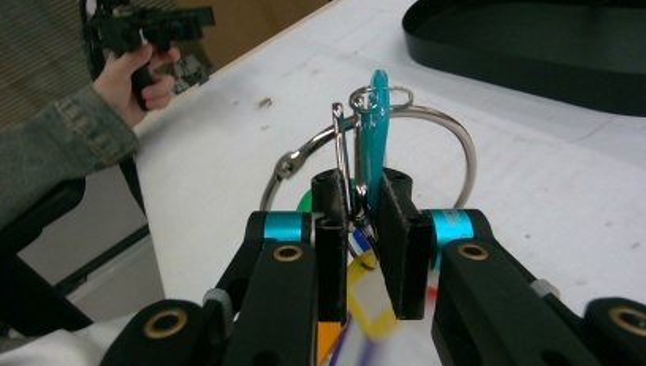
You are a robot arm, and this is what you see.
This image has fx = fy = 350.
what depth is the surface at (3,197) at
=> 0.340 m
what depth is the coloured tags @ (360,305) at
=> 0.181 m
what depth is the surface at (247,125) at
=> 0.387 m
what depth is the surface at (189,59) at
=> 2.199 m
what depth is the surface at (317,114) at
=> 0.353 m
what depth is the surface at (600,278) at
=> 0.160 m
